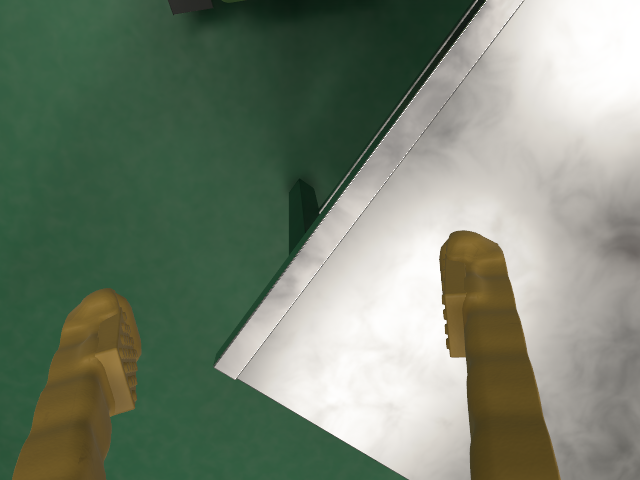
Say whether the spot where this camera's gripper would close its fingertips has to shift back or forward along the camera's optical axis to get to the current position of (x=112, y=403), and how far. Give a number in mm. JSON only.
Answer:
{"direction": "back", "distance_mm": 37}

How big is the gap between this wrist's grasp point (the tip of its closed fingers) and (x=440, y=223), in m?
0.406

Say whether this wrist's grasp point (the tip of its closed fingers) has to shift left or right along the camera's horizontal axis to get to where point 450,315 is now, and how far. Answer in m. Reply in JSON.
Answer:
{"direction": "right", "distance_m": 0.043}

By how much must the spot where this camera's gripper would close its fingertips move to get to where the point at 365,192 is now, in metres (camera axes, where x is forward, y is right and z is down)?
(0.363, 0.055, -0.065)

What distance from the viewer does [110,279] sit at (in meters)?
1.471

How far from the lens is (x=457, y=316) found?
134 millimetres

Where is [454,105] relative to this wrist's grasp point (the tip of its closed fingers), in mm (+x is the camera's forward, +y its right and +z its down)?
(348, 140, -148)

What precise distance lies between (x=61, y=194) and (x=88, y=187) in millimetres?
73

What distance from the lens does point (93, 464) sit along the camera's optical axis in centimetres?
10.0

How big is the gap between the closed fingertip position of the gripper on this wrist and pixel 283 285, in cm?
38.9

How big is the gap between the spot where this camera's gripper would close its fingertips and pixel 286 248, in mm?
1304

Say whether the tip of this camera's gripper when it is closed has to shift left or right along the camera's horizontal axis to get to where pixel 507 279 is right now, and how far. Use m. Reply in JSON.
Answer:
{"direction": "right", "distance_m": 0.058}

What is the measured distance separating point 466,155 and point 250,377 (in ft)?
1.081

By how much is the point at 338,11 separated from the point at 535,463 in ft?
4.476

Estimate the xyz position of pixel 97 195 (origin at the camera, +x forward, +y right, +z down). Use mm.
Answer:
(1403, -581, -116)

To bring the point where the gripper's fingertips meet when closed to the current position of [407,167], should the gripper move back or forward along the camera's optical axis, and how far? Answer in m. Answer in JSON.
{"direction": "forward", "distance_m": 0.363}

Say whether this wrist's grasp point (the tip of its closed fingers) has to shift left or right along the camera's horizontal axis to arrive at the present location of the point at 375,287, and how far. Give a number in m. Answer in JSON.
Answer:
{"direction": "right", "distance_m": 0.069}

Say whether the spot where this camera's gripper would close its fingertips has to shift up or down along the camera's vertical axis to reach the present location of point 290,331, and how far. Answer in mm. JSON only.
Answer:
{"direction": "down", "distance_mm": 81}

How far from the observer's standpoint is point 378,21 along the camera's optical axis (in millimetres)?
1320

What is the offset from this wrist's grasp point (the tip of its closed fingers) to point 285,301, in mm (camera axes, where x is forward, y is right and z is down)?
(392, -26, 47)
